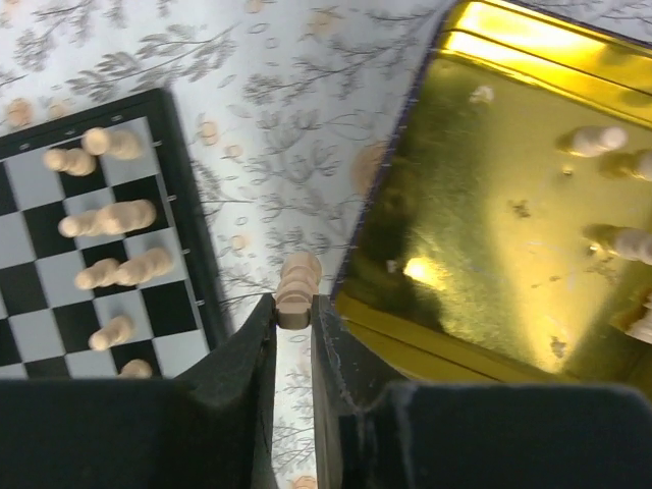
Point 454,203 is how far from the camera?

24.7 cm.

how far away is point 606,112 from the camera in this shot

23.4 cm.

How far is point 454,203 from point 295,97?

10.7 cm.

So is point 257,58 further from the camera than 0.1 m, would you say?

Yep.

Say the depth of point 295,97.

25.0 cm.

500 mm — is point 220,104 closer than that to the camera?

Yep.

